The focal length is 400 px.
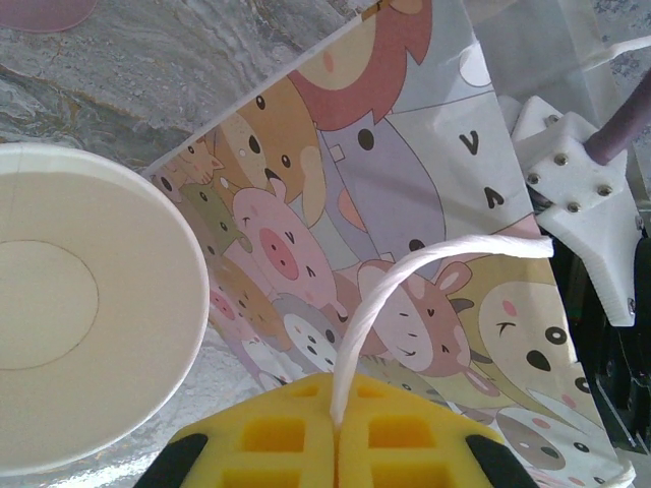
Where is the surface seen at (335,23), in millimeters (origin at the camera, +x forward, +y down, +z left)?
(456, -254, -5)

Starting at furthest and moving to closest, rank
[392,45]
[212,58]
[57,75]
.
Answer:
[212,58] → [57,75] → [392,45]

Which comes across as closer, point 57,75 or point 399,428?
point 399,428

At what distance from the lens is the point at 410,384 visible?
0.17m

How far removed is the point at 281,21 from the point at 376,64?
1.179 feet

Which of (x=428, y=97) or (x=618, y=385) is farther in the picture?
(x=618, y=385)

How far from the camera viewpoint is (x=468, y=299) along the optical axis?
0.13 m

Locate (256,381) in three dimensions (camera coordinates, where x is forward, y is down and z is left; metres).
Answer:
(0.321, 0.111, 0.059)

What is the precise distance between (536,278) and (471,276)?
0.73 inches

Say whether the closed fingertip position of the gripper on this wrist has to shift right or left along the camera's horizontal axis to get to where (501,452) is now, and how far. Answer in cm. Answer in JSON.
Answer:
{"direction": "right", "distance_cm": 2.4}

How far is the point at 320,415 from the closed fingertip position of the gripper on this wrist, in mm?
24

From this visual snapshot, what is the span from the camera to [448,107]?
9.6 centimetres

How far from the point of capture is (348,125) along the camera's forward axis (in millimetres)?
117

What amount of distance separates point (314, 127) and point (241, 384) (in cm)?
26.4

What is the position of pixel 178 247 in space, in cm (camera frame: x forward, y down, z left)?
(14.0, 0.1, 5.4)

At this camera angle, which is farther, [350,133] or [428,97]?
[350,133]

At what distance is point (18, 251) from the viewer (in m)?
0.19

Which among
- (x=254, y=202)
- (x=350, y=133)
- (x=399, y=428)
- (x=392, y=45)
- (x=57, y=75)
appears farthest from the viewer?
(x=57, y=75)

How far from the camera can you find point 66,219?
0.17 metres

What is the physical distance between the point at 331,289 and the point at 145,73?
25.1 cm

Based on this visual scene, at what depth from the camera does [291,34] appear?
0.41 m

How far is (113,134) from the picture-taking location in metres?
0.29

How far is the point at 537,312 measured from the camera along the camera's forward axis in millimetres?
113

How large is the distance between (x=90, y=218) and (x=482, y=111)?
151 millimetres

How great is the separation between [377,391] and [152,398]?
3.20 inches

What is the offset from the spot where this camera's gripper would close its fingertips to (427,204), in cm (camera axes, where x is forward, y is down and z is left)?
(2.2, -4.6, -2.7)

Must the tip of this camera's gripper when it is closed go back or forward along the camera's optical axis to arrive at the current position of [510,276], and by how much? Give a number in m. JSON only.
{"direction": "forward", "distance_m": 0.019}
